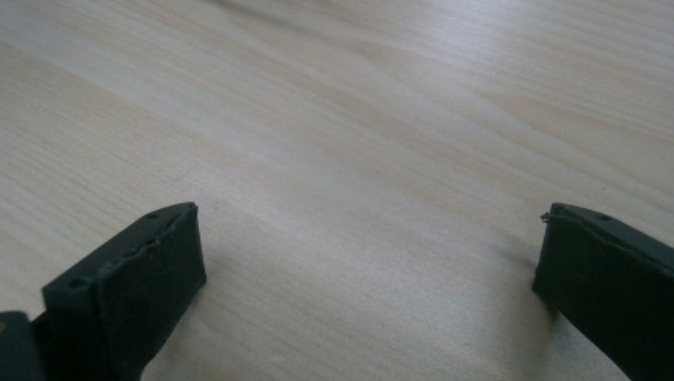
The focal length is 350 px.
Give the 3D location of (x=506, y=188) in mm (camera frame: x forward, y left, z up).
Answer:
(112, -56, 1)

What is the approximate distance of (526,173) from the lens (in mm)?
115

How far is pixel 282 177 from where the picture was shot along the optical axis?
0.113 m

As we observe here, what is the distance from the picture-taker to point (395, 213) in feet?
0.353

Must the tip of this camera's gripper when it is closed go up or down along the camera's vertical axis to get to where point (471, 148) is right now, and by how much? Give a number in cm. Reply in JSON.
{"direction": "up", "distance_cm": 2.3}

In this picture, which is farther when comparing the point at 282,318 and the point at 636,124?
the point at 636,124

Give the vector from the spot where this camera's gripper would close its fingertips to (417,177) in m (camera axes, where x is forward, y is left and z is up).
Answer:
(0.001, -0.018, 0.013)

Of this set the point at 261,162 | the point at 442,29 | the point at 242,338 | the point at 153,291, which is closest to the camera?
the point at 153,291

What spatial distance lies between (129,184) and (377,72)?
0.097 metres

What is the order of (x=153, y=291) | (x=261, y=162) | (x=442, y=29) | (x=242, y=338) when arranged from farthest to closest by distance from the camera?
(x=442, y=29) → (x=261, y=162) → (x=242, y=338) → (x=153, y=291)

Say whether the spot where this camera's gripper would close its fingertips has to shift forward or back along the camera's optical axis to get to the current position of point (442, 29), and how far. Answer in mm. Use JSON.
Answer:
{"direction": "forward", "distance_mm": 34}

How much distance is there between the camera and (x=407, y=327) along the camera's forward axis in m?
0.093

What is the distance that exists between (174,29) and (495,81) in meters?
0.133

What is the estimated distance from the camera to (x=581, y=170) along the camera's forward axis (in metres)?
0.116

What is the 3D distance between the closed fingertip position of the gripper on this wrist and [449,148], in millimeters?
38

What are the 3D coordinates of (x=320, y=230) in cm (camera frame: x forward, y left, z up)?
(10.5, 0.5, -1.2)

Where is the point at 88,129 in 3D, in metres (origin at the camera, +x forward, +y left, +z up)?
(0.120, 0.087, 0.022)

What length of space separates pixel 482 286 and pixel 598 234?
36 mm

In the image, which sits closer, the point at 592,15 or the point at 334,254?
the point at 334,254

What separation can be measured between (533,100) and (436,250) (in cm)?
7.3

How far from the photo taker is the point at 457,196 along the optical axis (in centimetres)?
11.1

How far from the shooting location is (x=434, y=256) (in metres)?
0.102

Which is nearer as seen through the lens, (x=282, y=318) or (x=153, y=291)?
(x=153, y=291)

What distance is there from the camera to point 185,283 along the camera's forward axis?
0.077 m

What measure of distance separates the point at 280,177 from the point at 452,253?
5.8cm

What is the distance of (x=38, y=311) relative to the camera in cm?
9.0

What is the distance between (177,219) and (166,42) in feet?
0.331
